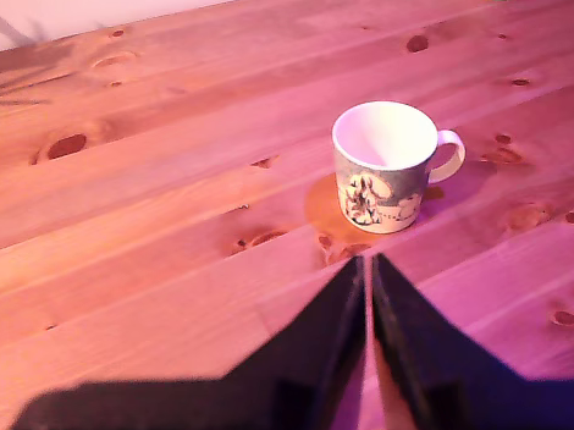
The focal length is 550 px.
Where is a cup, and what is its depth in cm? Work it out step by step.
Location: (385, 139)
Edges: (342, 209), (423, 113)
Apparent span = √((423 - 342)² + (209 - 113)²) = 126 px
Physical span ≈ 10.3 cm
Distance = focal length · physical span / apparent span = 550 · 10.3 / 126 = 45.0 cm
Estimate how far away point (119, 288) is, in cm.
43.0
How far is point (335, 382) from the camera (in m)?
0.080
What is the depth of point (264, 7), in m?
0.802
